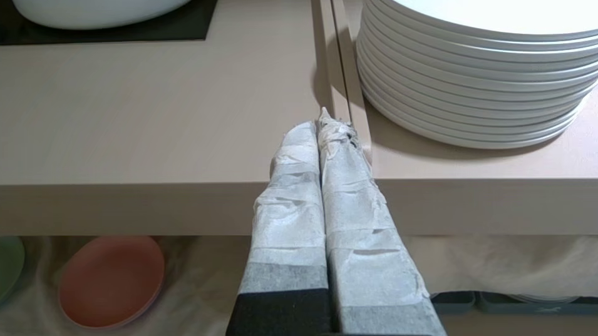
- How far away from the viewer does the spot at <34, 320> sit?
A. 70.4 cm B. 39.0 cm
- A
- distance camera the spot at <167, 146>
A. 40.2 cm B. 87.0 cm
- A
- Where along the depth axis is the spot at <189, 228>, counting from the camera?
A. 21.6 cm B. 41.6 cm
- B
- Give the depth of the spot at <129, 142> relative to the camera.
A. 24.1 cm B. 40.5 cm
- B
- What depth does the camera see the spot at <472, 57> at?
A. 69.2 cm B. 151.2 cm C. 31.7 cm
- C
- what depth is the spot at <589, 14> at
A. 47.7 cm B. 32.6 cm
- B
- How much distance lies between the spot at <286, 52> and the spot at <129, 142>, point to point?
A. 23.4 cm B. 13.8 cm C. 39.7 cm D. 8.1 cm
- A
